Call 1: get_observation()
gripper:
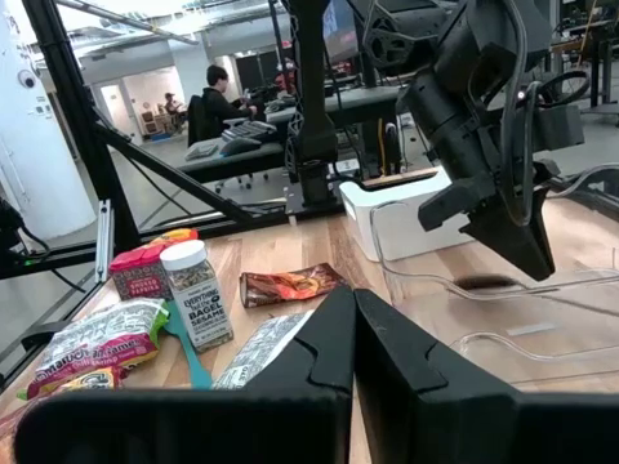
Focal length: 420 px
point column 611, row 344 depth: 32.8 cm
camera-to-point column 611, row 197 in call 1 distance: 55.7 cm
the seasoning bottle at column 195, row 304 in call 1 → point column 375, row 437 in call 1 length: 37.1 cm
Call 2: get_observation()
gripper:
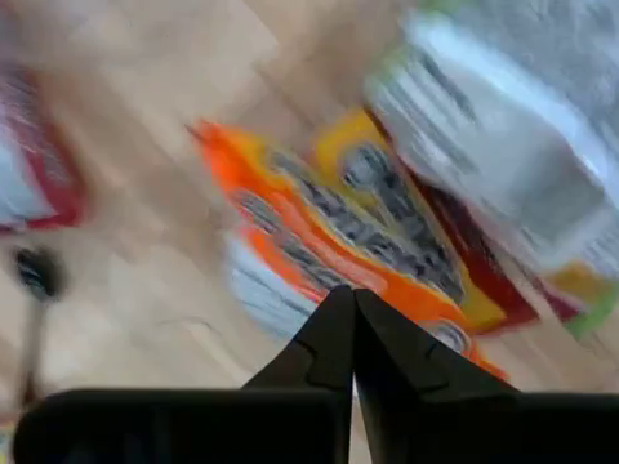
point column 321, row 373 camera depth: 6.2 cm
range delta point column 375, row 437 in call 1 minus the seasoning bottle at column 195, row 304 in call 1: -34.6 cm
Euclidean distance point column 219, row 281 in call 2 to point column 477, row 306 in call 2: 16.1 cm
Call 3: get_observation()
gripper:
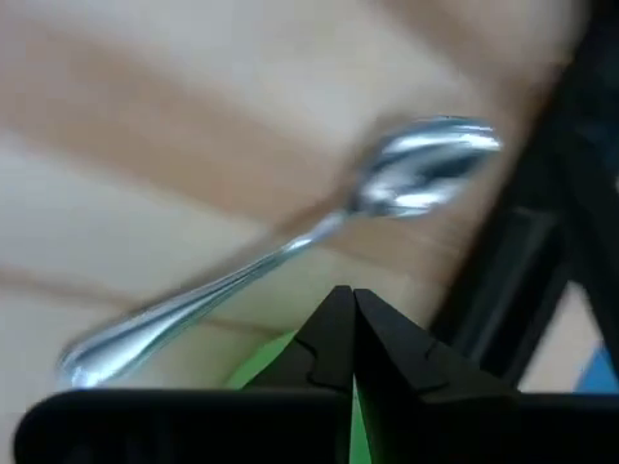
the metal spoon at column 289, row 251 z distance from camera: 17.0 cm
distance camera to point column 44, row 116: 11.9 cm
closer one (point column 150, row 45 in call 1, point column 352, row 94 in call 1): point column 352, row 94 in call 1
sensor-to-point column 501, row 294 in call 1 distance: 41.5 cm
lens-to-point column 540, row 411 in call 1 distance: 3.4 cm
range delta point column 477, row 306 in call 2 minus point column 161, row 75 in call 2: -4.9 cm
